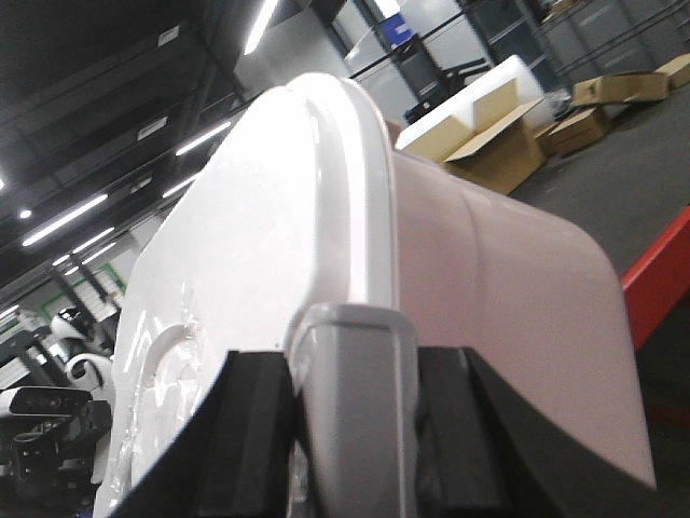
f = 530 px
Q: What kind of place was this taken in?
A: It is a large indoor space like a workshop or warehouse, with a dark ceiling and long strip lights.
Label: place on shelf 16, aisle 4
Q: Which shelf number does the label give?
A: The label gives shelf 16.
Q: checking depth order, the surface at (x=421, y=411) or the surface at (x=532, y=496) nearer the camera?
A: the surface at (x=532, y=496)
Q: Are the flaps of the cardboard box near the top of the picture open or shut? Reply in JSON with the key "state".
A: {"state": "open"}
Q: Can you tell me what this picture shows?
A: A tilted close-up of a large white and pale pink object at a gripper with a grey middle part and dark sides, with cardboard boxes and robotic equipment in a big room behind it.
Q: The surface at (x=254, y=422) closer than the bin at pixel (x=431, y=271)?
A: yes
